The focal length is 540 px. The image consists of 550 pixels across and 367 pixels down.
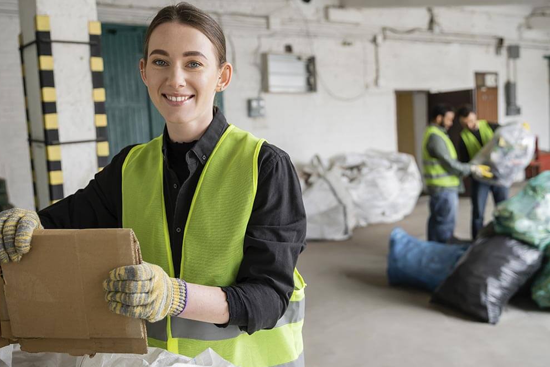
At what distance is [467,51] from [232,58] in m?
5.08

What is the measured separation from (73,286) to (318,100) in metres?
7.31

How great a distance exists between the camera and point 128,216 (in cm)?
150

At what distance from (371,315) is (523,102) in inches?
344

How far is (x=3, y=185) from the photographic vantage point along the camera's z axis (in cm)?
468

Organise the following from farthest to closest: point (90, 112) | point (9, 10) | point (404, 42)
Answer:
point (404, 42), point (9, 10), point (90, 112)

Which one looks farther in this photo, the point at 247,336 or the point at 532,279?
the point at 532,279

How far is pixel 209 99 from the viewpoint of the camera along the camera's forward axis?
55.8 inches

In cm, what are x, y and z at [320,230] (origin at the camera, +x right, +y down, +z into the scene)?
(54, 57, 658)

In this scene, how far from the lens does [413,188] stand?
777 cm

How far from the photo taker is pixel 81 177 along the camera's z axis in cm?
347

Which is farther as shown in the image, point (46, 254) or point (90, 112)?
point (90, 112)

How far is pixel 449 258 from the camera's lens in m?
4.36

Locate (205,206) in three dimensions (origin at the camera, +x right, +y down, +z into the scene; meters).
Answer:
(-0.18, 0.06, 1.35)

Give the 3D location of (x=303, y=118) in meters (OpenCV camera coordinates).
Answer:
(0.42, -0.96, 8.05)

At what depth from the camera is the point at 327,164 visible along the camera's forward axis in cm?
760

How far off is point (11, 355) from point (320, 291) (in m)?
3.46

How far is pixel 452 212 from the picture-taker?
5.49 metres

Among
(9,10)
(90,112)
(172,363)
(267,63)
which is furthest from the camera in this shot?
(267,63)

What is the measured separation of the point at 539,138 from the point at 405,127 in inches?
125

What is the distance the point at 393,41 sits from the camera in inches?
355

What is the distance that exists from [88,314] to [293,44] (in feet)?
23.5

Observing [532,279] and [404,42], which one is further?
[404,42]
